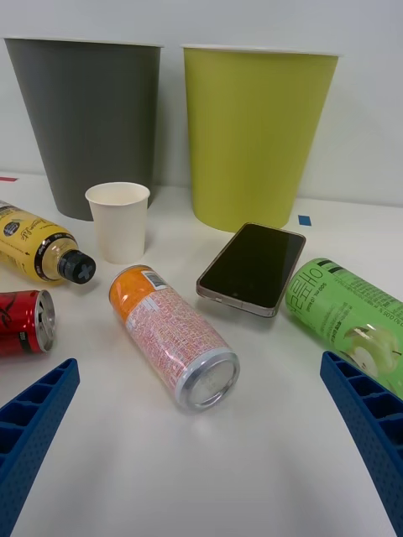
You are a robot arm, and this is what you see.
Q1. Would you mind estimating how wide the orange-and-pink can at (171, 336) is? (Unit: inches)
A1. Probably around 2.1in.

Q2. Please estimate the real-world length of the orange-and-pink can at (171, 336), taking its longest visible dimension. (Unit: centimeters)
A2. close to 13.8cm

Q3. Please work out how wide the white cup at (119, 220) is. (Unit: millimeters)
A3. I'd say 59mm.

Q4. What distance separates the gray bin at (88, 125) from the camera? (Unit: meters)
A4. It's about 0.415m away.

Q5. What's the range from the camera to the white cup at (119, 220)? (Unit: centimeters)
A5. Maybe 36.0cm.

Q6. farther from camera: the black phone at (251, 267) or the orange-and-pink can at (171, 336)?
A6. The black phone is the farther one.

